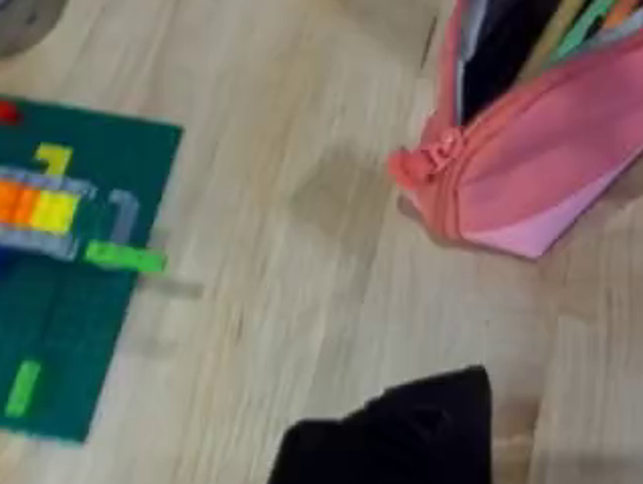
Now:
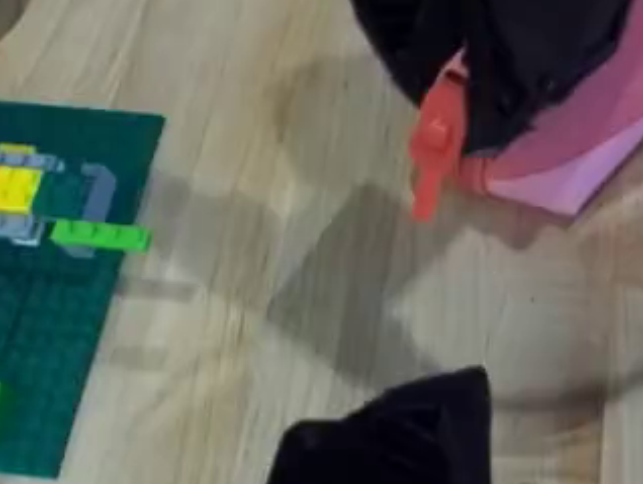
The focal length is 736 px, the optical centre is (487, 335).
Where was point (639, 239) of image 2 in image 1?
[585, 275]
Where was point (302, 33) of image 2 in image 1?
[306, 57]
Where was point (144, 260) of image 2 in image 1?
hidden
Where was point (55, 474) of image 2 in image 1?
[82, 441]
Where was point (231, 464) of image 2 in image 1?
[226, 444]
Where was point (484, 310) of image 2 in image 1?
[445, 328]
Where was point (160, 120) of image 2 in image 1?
[179, 131]
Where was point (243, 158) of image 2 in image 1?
[249, 174]
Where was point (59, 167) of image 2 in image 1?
[92, 193]
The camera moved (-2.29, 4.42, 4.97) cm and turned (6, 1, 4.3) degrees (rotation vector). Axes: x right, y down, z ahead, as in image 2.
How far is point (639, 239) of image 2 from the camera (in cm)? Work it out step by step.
In image 1: (585, 275)
Lens distortion: small
With the camera's turn undone = (585, 275) rotated by (-6, -1, -4.3) degrees = (570, 346)
Shift in y = 346 - 239 = 107 px
Pixels from centre = 346 - 335 = 11 px
Depth = (focal length · move down - pixels from centre · move ahead) / shift = (736 · 4.42 - 11 · 4.97) / 107 = (3253.12 - 54.67) / 107 = 3198.45 / 107 = 29.9 cm
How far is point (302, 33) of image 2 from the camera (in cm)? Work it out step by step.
In image 1: (306, 57)
Lens distortion: small
With the camera's turn undone = (306, 57) rotated by (-6, -1, -4.3) degrees = (281, 155)
Shift in y = 155 - 33 = 122 px
Pixels from centre = 155 - 335 = -180 px
Depth = (focal length · move down - pixels from centre · move ahead) / shift = (736 · 4.42 - (-180) · 4.97) / 122 = (3253.12 - (-894.6)) / 122 = 4147.72 / 122 = 34.0 cm
